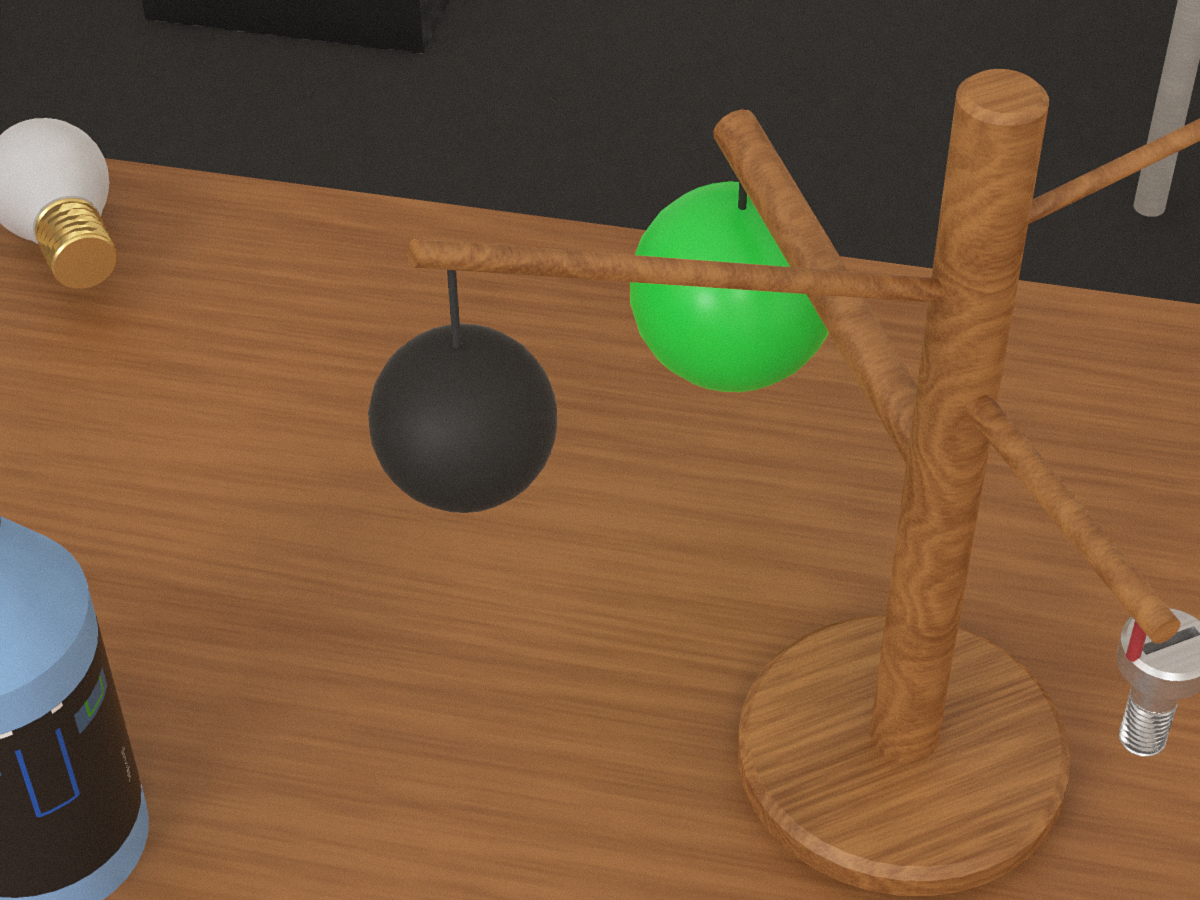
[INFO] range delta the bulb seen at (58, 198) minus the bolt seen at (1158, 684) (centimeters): 30.5
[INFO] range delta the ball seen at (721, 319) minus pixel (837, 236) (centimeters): -125.8
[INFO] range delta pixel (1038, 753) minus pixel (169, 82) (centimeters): -142.6
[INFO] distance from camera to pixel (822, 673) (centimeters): 67.6
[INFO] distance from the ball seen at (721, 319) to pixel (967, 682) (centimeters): 14.0
